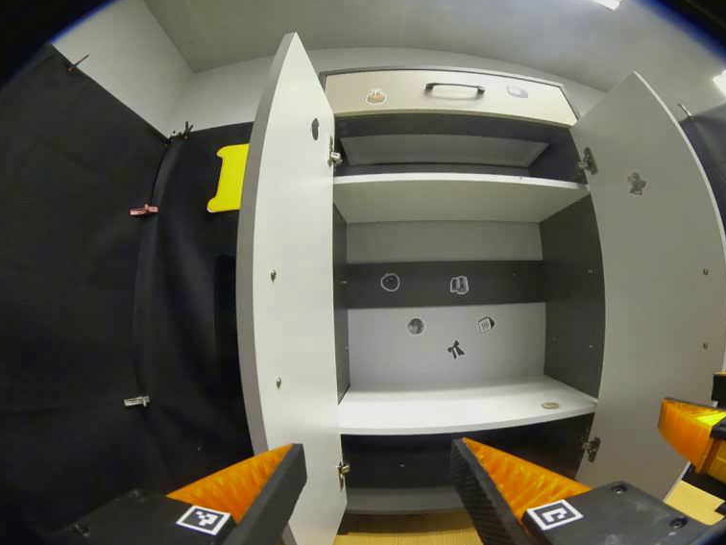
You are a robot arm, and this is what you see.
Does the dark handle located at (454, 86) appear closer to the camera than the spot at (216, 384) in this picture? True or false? true
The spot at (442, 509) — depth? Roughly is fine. 40 cm
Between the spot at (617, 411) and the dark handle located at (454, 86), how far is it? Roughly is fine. 73 cm
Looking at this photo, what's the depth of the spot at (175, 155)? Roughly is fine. 98 cm
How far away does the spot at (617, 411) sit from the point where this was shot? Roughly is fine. 31 cm
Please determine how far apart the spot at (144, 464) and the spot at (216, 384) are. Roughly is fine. 47 cm
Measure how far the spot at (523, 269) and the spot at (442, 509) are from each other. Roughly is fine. 65 cm
